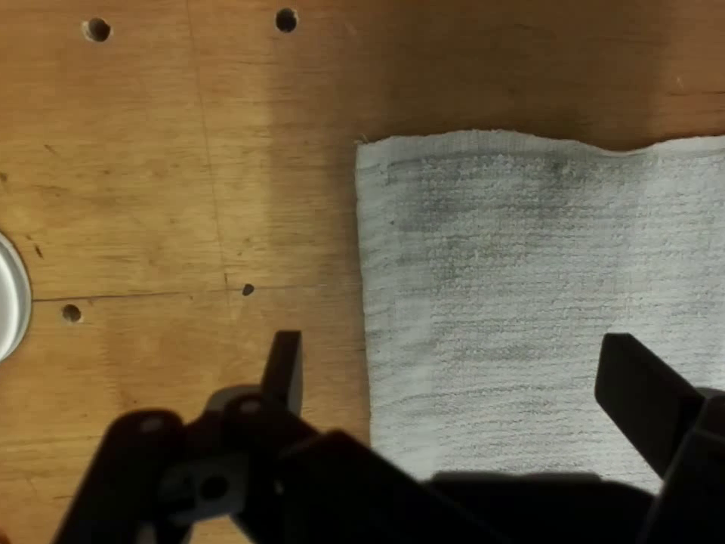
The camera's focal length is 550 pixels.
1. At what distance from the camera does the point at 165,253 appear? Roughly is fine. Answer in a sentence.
The point at 165,253 appears at a camera distance of 26 centimetres.
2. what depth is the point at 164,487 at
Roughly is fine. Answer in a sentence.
Looking through the camera, the point at 164,487 is about 9 centimetres away.
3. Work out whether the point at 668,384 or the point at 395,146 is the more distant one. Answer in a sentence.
In terms of distance to the camera, between the point at 668,384 and the point at 395,146 the larger belongs to the point at 395,146.
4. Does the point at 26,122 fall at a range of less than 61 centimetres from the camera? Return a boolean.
True
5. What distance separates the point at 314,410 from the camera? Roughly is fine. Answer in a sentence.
The distance between the lens and the point at 314,410 is 29 centimetres.
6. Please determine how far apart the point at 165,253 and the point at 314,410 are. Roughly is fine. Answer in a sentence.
The point at 165,253 and the point at 314,410 are 11 centimetres apart.
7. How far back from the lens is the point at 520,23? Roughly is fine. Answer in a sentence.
From the viewpoint of this photo, the point at 520,23 is 23 centimetres away.
